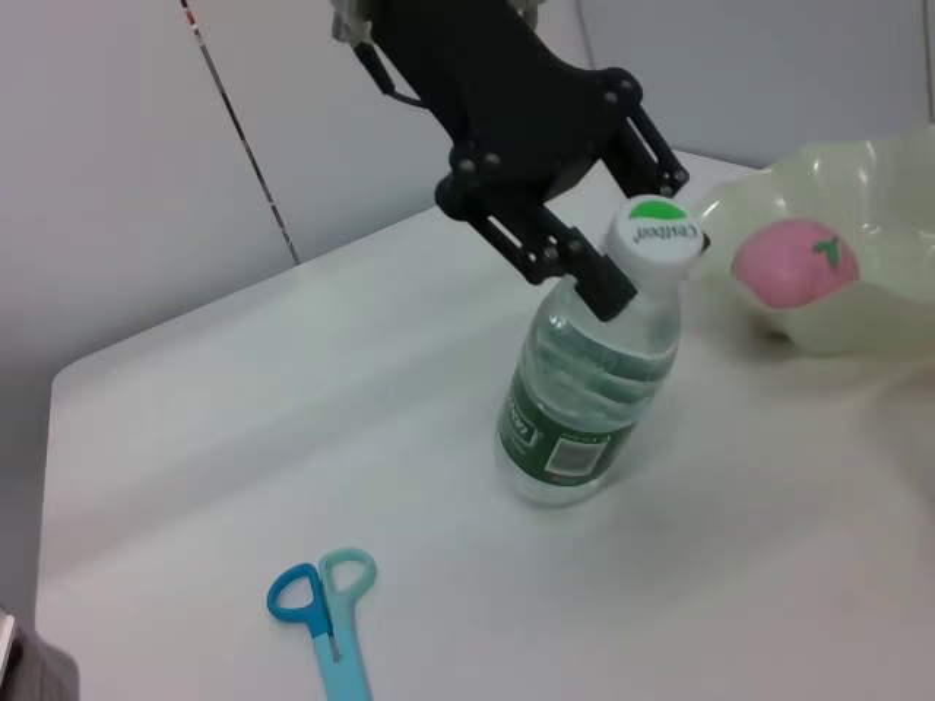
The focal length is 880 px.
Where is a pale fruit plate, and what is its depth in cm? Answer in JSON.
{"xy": [868, 190], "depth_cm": 57.2}
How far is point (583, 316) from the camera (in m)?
0.347
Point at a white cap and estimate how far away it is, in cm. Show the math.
Position in the image: (653, 241)
Opposite edges: (617, 215), (689, 272)
Size in pixels = √((689 - 617)² + (272 - 215)²) = 92 px
True size ≈ 3.4 cm
Distance from the camera = focal length · true size / size in pixels = 880 · 3.4 / 92 = 32.5 cm
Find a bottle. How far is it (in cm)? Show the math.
Position in the image: (589, 376)
Opposite edges: (538, 312), (660, 387)
Size in pixels = √((660 - 538)² + (387 - 312)²) = 143 px
True size ≈ 5.9 cm
Distance from the camera = focal length · true size / size in pixels = 880 · 5.9 / 143 = 36.3 cm
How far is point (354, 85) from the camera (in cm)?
87.1
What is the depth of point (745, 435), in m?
0.448
